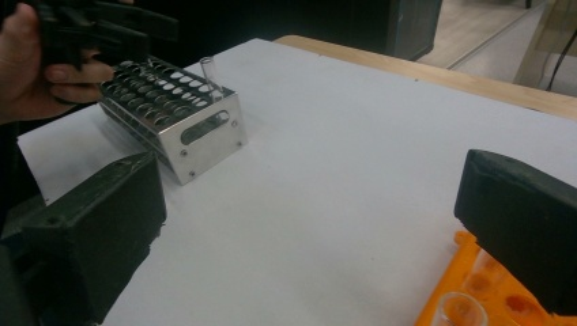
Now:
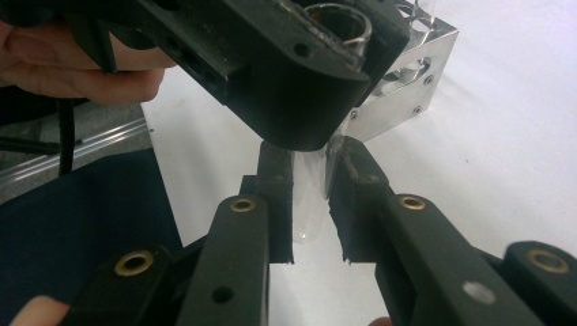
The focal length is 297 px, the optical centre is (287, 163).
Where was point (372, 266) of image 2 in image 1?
[204, 240]
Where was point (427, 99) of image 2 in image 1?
[244, 136]
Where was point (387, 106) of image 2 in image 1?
[210, 144]
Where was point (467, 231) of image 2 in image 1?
[265, 205]
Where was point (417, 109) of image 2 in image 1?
[238, 143]
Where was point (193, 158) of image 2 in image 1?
hidden
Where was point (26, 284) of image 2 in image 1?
out of view
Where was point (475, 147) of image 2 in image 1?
[275, 157]
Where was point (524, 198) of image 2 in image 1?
[300, 179]
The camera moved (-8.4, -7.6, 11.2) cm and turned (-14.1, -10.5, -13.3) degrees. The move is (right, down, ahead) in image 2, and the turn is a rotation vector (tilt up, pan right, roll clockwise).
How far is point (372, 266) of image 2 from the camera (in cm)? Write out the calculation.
Match in image 1: (204, 240)
Lens distortion: small
Without the rotation = (204, 240) rotated by (14.1, 10.5, 13.3) degrees = (255, 151)
Parallax in x = 255 − 372 = -117 px
Pixels from centre = 255 − 287 = -32 px
Depth = (focal length × move right − pixels from centre × move ahead) ÷ parallax = (297 × (-8.4) − (-32) × 11.2) ÷ (-117) = (-2494.8 − (-358.4)) ÷ (-117) = -2136.4 ÷ (-117) = 18.3 cm
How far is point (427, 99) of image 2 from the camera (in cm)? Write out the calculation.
Match in image 1: (244, 136)
Lens distortion: small
Without the rotation = (244, 136) rotated by (14.1, 10.5, 13.3) degrees = (314, 57)
Parallax in x = 314 − 427 = -113 px
Pixels from centre = 314 − 287 = 27 px
Depth = (focal length × move right − pixels from centre × move ahead) ÷ parallax = (297 × (-8.4) − 27 × 11.2) ÷ (-113) = (-2494.8 − 302.4) ÷ (-113) = -2797.2 ÷ (-113) = 24.8 cm
